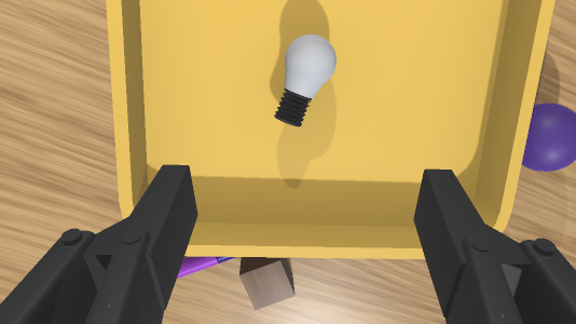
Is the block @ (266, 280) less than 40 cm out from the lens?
Yes
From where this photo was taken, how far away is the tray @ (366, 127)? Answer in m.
0.250 m
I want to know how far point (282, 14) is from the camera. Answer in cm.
23.0 cm
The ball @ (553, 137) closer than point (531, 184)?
Yes
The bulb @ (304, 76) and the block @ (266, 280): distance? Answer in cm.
12.2 cm
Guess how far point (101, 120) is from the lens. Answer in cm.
24.4 cm
